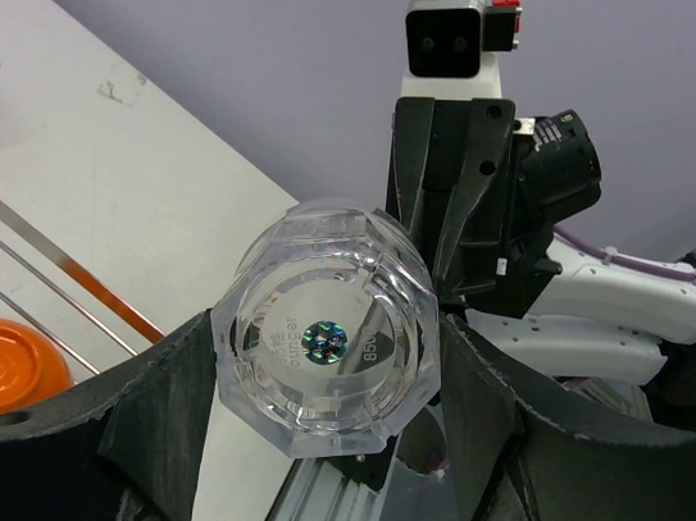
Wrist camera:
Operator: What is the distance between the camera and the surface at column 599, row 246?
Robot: 69.2 cm
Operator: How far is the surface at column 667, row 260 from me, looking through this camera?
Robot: 67.4 cm
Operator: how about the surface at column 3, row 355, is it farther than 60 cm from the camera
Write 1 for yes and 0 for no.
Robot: 0
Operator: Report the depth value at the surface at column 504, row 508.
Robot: 8.7 cm
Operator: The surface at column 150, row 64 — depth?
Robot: 76.4 cm
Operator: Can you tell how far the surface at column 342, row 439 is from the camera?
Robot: 14.2 cm
